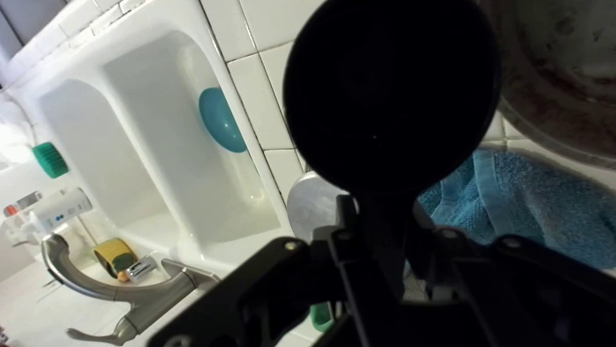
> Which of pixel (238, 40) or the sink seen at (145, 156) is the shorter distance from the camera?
pixel (238, 40)
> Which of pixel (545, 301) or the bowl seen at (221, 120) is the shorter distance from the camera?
pixel (545, 301)
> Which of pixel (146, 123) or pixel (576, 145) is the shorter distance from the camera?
pixel (576, 145)
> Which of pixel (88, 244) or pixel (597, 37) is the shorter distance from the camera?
pixel (597, 37)
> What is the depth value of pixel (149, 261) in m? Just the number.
1.060
